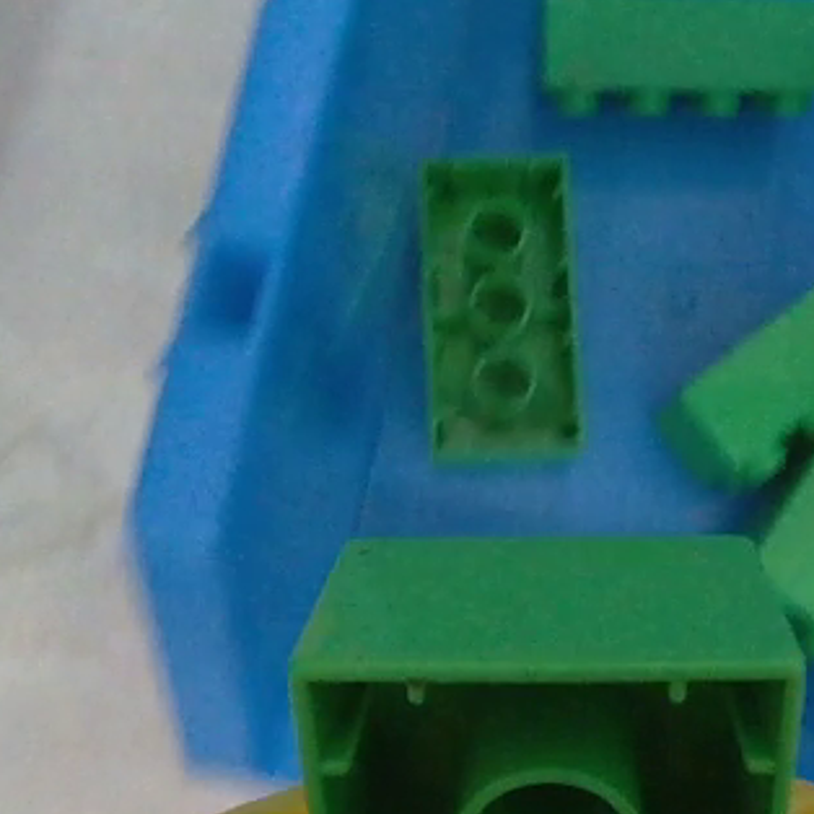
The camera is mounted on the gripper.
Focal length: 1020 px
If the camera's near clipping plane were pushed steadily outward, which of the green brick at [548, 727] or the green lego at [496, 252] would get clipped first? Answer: The green brick
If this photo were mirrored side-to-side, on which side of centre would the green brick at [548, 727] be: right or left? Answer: Left
